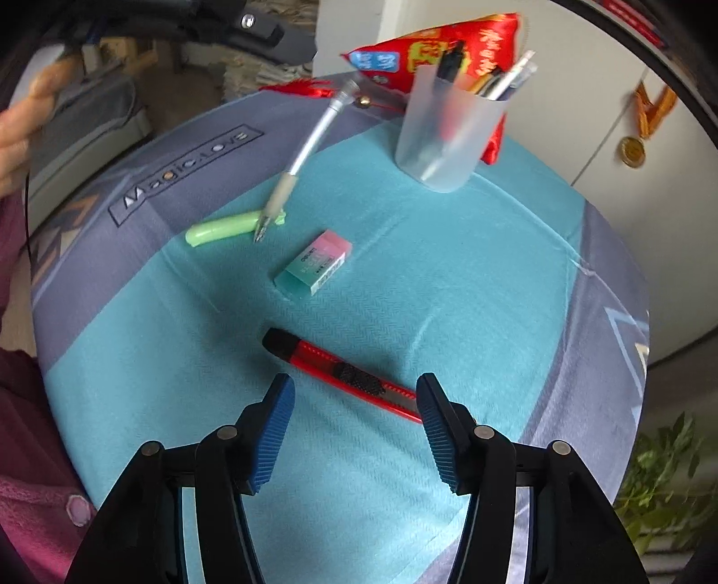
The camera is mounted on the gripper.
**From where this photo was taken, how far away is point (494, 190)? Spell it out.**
Two hundred twenty-eight millimetres.

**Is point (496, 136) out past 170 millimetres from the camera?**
Yes.

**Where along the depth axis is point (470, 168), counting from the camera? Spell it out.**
One hundred ninety-nine millimetres.

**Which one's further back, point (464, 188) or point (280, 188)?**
Point (464, 188).

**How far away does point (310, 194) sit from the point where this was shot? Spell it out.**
One hundred eighty-nine millimetres.

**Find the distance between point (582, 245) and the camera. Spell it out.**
Two hundred twenty-one millimetres.

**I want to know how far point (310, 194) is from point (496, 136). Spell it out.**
Two hundred sixteen millimetres.

